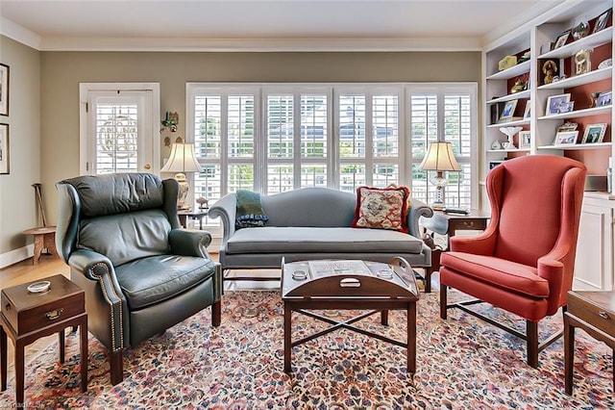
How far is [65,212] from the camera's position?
2.02 m

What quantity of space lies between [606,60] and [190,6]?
384 cm

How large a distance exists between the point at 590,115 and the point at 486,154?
1.19 m

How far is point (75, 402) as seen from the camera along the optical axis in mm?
1562

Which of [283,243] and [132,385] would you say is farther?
[283,243]

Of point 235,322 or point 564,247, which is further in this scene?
point 235,322

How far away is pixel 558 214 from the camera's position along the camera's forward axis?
222cm

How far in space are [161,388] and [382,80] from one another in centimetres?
394

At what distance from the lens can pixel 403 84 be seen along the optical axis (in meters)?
4.19

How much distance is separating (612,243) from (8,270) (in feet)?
18.9

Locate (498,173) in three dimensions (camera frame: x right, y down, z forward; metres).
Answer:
(1.50, -0.24, 2.58)

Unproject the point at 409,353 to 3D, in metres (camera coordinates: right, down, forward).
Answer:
(0.55, 0.80, 1.78)

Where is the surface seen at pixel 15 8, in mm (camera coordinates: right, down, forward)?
(-2977, -2006, 3363)

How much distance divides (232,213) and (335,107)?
1960 millimetres

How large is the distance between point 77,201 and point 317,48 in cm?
323

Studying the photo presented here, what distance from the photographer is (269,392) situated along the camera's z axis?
1.64 m

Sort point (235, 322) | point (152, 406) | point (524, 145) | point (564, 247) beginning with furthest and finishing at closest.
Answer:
1. point (524, 145)
2. point (235, 322)
3. point (564, 247)
4. point (152, 406)

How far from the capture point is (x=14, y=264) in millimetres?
3805

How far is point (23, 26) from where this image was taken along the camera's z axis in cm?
379

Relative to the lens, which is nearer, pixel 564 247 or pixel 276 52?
pixel 564 247

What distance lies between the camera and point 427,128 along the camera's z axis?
423 centimetres

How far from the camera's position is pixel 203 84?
4156mm

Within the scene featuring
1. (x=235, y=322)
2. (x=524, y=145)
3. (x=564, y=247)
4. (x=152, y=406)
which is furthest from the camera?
(x=524, y=145)
